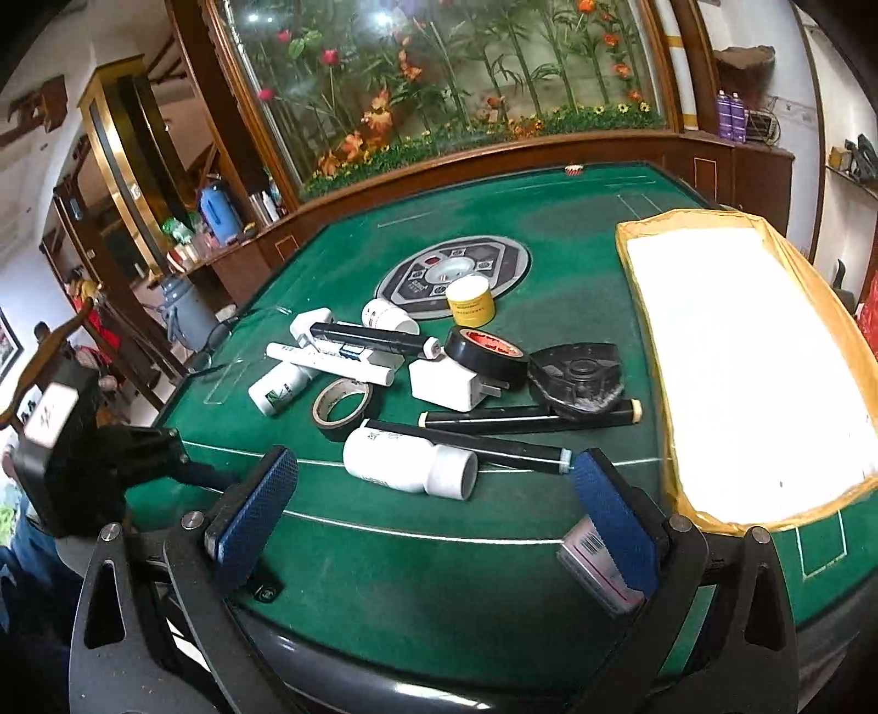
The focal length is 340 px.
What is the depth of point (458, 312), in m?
0.307
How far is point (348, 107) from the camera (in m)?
1.146
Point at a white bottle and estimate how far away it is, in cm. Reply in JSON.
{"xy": [409, 462], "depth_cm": 19.2}
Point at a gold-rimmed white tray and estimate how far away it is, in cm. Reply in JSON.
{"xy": [631, 264], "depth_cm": 25.0}
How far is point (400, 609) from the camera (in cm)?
14.9
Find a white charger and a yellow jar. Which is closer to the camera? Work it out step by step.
White charger: at (450, 382), depth ≈ 22.8 cm
Yellow jar: at (470, 300), depth ≈ 29.6 cm
Compare the depths: 22.8 < 29.6
Closer: white charger
